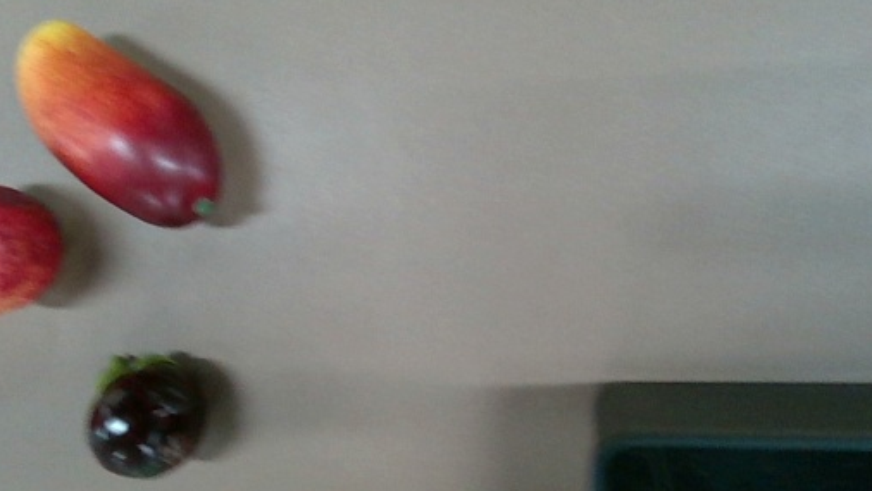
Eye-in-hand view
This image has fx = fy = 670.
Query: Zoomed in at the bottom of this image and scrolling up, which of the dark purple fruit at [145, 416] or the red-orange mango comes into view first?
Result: The dark purple fruit
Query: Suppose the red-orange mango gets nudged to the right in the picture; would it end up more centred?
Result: Yes
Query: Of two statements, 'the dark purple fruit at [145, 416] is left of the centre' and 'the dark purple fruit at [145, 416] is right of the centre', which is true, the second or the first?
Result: The first
